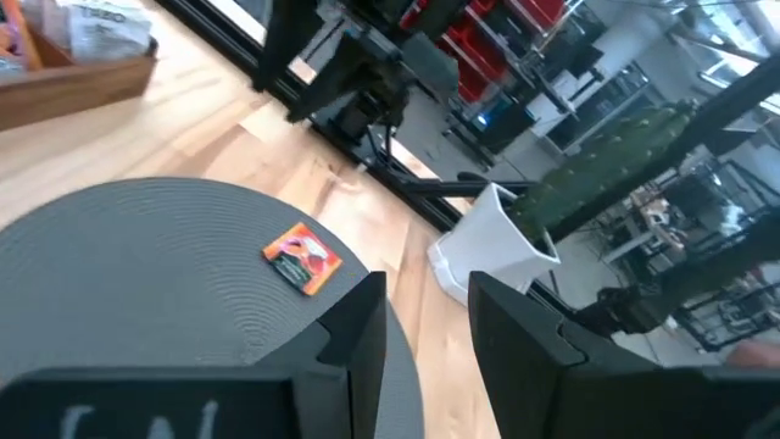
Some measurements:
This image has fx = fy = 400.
Relative to the jaws and in their own frame, the wooden tray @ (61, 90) is two hundred eighty-three millimetres left, forty-eight millimetres up and two hundred forty-one millimetres forward.
